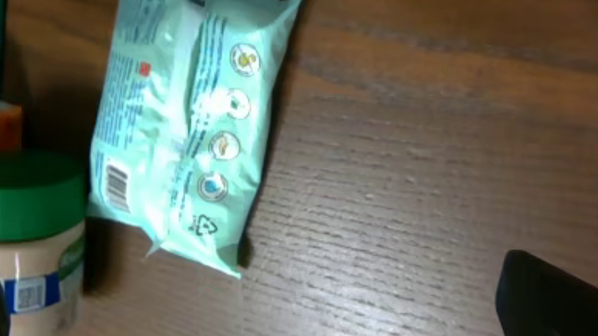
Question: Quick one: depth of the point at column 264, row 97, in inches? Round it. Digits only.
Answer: 7

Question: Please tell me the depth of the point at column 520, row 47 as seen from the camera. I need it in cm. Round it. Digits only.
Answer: 17

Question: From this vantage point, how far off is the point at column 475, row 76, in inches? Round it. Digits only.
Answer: 7

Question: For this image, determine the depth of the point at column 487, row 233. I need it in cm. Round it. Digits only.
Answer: 19

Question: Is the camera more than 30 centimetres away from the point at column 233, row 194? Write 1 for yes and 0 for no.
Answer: 0

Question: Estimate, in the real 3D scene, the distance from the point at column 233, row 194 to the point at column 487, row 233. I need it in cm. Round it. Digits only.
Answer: 10

